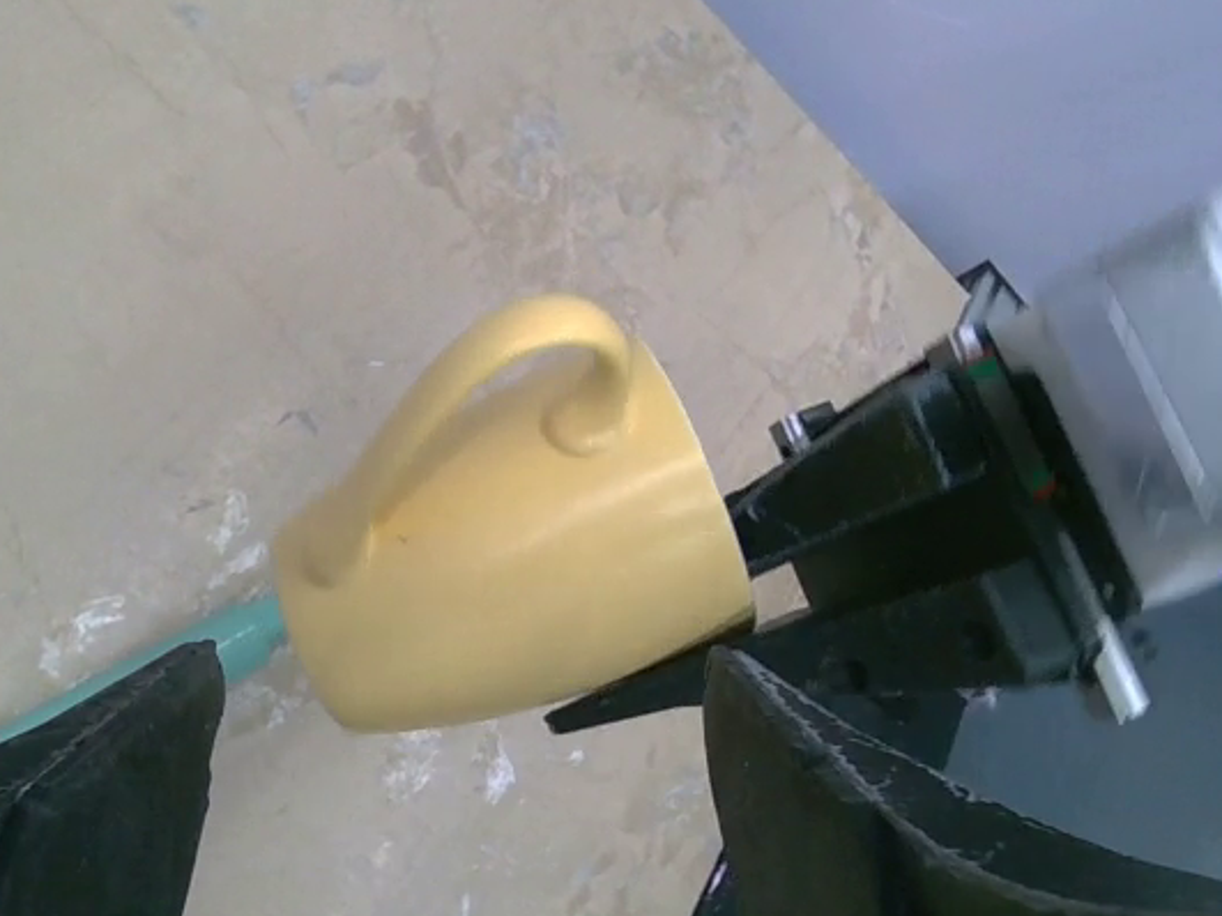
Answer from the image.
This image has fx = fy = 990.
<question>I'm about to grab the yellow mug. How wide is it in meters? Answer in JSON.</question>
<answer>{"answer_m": 0.099}</answer>
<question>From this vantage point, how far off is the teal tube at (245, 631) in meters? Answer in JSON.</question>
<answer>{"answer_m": 0.438}</answer>
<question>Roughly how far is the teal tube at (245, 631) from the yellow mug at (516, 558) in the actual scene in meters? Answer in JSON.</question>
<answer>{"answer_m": 0.260}</answer>
